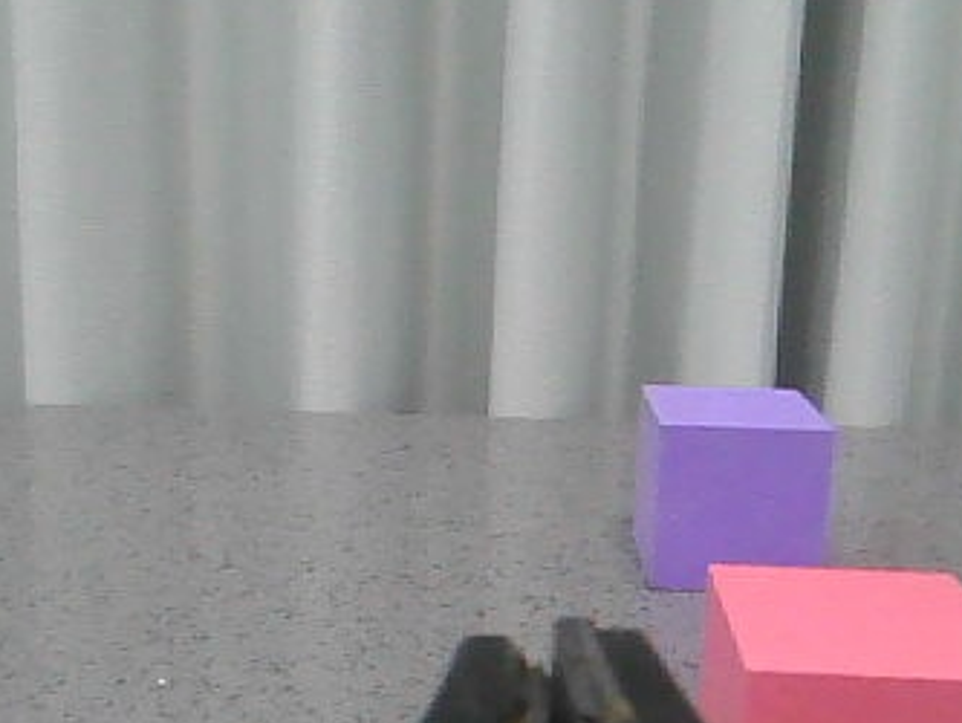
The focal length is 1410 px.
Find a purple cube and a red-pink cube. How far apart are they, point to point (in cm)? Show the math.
Purple cube: at (732, 490), depth ≈ 47.6 cm
Red-pink cube: at (868, 692), depth ≈ 28.3 cm
Difference across the image ≈ 2.9 cm
Depth difference = 47.6 − 28.3 = 19.3 cm
Distance = √(difference across the image² + depth difference²) = √(2.9² + 19.3²) = 19.5 cm
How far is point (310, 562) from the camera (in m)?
0.497
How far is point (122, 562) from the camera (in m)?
0.490
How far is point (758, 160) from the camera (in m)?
0.690
